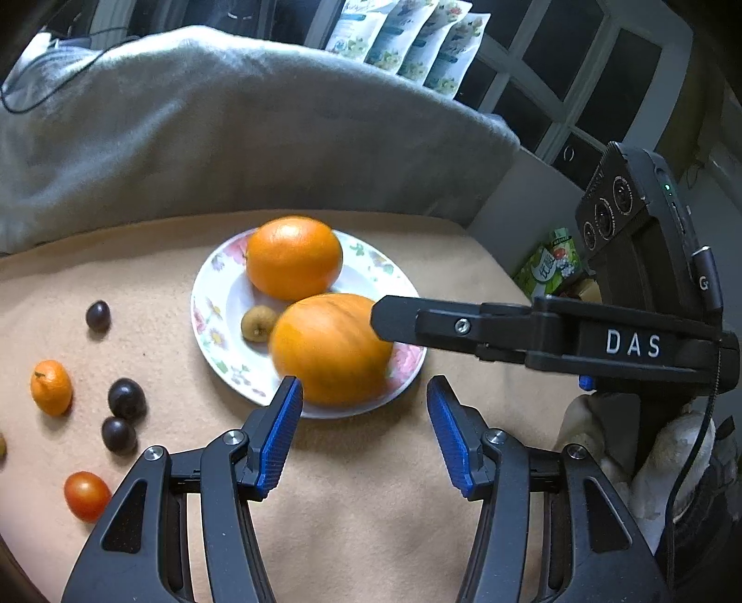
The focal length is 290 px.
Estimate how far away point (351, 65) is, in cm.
19.5
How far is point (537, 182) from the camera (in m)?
0.441
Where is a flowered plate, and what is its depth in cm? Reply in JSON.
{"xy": [203, 297], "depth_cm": 17.4}
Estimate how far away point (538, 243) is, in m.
0.654
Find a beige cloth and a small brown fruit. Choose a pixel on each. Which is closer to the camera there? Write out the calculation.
Beige cloth: at (371, 510), depth ≈ 14.1 cm
Small brown fruit: at (256, 323), depth ≈ 18.2 cm
Compare the depths: 14.1 < 18.2
Closer to the camera: beige cloth
